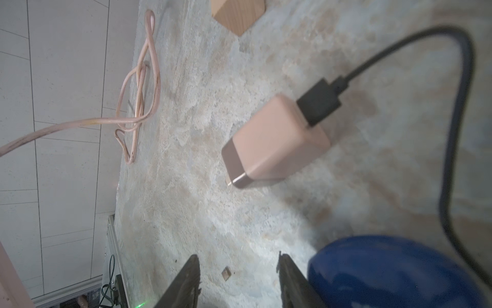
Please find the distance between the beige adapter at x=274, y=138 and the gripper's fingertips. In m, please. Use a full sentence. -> The gap between the jaw tips and the beige adapter at x=274, y=138 is about 0.065 m.
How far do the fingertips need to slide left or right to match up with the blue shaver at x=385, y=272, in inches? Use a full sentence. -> The horizontal offset in the image from the tool tip to the blue shaver at x=385, y=272 is 2.0 in to the right.
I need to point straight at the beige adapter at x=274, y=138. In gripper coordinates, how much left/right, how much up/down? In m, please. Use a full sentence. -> The in-plane displacement from the gripper axis to the beige adapter at x=274, y=138 amounts to 0.015 m to the right and 0.063 m up.
